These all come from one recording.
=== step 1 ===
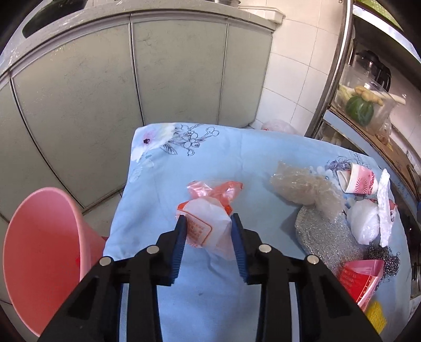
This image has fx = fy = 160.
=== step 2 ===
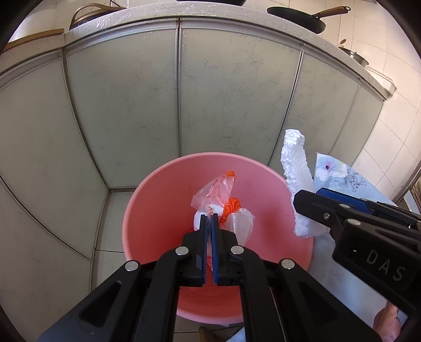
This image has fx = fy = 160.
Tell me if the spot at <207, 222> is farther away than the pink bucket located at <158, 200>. nope
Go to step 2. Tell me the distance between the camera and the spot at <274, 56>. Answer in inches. 14.6in
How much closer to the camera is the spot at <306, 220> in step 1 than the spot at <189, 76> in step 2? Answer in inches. 10.2in
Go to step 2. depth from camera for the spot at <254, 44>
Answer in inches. 13.4in
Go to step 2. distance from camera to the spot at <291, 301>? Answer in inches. 1.7in
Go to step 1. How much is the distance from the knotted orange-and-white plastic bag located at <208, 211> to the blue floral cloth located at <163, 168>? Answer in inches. 4.1in
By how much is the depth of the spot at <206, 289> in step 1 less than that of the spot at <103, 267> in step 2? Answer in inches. 14.5in
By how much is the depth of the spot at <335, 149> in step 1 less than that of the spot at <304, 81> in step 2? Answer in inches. 7.4in
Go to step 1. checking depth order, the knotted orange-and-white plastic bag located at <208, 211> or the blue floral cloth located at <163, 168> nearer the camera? the knotted orange-and-white plastic bag
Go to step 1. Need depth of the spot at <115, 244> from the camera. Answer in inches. 5.1in
